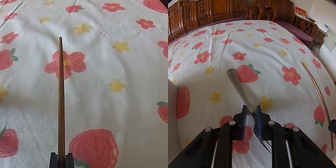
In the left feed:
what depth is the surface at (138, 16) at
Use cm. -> I'd estimate 30.5 centimeters.
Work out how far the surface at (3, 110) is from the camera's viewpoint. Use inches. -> About 7.6 inches from the camera.
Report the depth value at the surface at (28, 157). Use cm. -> Maybe 15.6 centimeters.
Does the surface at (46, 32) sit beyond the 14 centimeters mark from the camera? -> Yes.
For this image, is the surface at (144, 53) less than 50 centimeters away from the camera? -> Yes.
